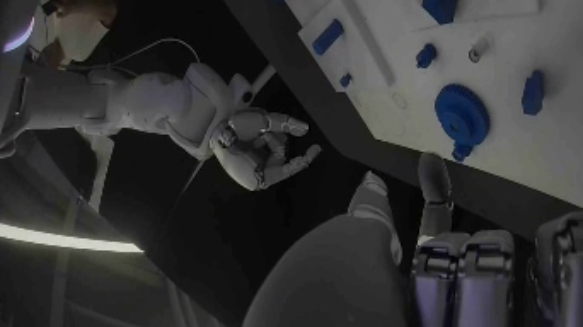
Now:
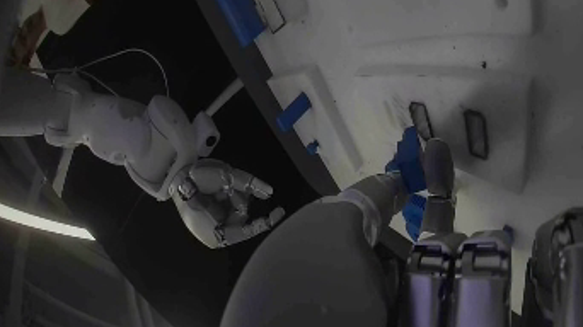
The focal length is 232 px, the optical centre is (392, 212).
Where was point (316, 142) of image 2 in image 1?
[348, 74]
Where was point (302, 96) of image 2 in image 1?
[334, 23]
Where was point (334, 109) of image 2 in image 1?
[365, 27]
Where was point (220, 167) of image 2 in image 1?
[258, 112]
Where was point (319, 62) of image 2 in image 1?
out of view
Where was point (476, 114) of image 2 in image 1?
out of view
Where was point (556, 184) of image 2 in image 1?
out of view
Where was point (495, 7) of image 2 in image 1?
out of view
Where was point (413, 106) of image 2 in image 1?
out of view
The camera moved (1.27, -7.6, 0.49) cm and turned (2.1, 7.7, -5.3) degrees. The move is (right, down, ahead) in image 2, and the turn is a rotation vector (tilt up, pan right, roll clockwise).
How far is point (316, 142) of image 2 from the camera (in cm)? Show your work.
Match in image 1: (348, 74)
Lens distortion: too large to triangulate
Depth by eye ≈ 28.8 cm
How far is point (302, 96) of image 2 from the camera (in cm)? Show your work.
Match in image 1: (334, 23)
Lens distortion: too large to triangulate
Depth by eye ≈ 21.6 cm
